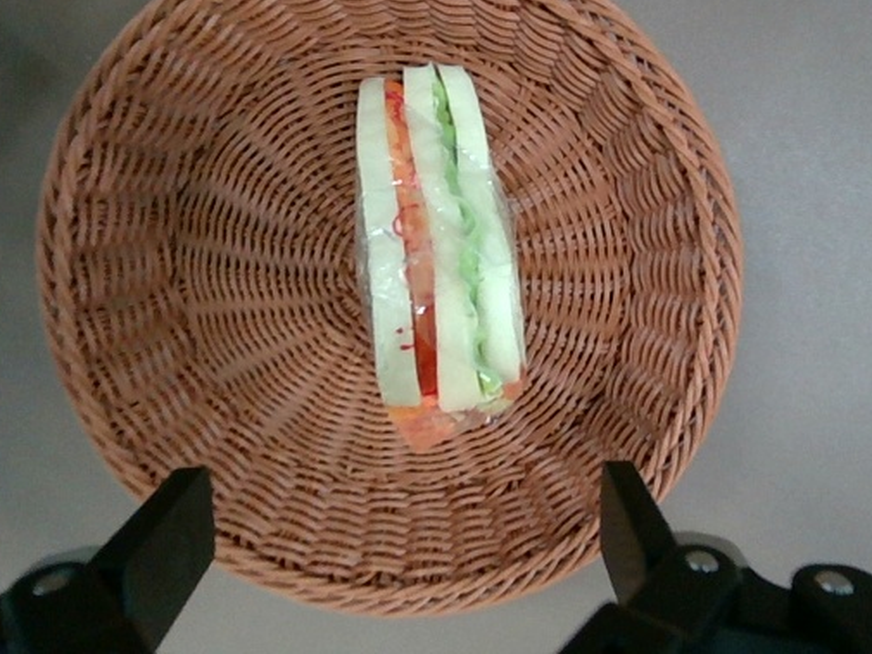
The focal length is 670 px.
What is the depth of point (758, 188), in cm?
31.5
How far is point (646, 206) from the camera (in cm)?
29.2
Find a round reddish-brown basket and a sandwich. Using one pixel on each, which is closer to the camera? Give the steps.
Round reddish-brown basket: pixel (206, 257), depth ≈ 31.7 cm
Sandwich: pixel (439, 249), depth ≈ 22.3 cm
Depths: 22.3 < 31.7
Closer to the camera: sandwich
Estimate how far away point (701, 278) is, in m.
0.27
